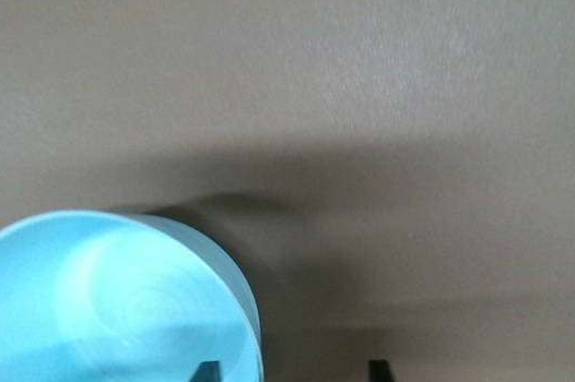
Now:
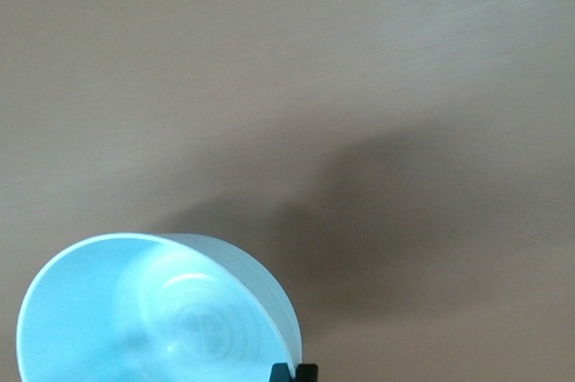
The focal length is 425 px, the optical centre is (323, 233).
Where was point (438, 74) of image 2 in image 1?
[31, 40]
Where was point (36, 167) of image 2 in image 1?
out of view
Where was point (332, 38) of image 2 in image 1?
out of view
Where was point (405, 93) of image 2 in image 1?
out of view
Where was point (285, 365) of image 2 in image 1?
on the gripper
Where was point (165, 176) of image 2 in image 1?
out of view
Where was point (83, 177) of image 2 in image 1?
out of view
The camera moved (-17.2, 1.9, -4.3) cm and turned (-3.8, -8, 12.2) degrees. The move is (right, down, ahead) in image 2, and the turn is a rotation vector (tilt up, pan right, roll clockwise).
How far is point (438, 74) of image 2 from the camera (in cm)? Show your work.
Same point in image 1: (31, 40)
Lens distortion: small
Without the rotation = (31, 40) rotated by (3.8, 8, -12.2) degrees = (71, 81)
Parallax in x = 71 - 438 = -367 px
Pixels from centre = 71 - 323 = -252 px
Depth = (focal length × move right - pixels from centre × move ahead) / parallax = (425 × (-17.2) - (-252) × (-4.3)) / (-367) = (-7310 - 1083.6) / (-367) = -8393.6 / (-367) = 22.9 cm
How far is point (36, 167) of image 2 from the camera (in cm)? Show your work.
Same point in image 1: out of view, so can't triangulate
Depth by eye ≈ 27.7 cm
